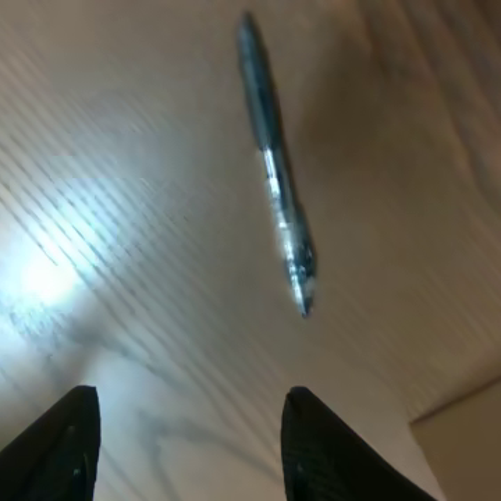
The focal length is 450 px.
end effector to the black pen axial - 5.1 inches
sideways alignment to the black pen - Right by 2.1 inches
